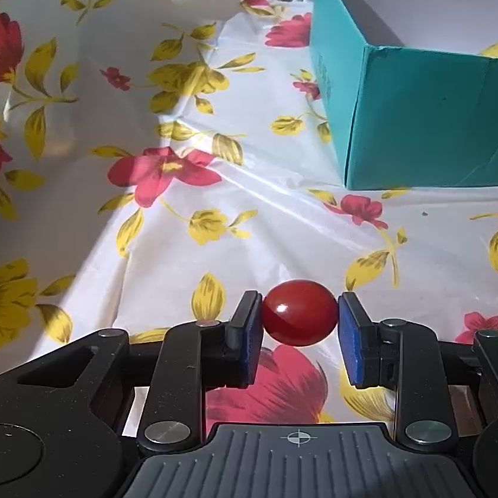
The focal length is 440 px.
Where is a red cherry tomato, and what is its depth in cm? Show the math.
Position in the image: (301, 312)
Edges: (299, 279), (299, 346)
Span in the image = 346 − 279 = 67 px
True span ≈ 2.2 cm
Depth = focal length × true span / span in the image = 440 × 2.2 / 67 = 14.4 cm
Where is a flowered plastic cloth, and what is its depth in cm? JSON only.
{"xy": [96, 138], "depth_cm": 33.0}
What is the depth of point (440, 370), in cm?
7.8
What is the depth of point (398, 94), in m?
0.25
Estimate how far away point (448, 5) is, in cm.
41.2
